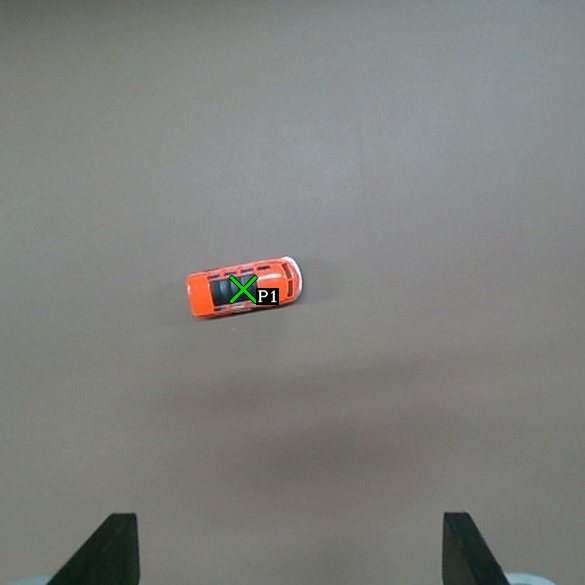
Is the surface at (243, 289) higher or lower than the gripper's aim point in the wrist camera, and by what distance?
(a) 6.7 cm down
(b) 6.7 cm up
(b) 6.7 cm up
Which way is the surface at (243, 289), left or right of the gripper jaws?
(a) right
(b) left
(b) left
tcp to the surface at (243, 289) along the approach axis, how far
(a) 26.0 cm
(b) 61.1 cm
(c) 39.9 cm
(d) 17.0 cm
(c) 39.9 cm
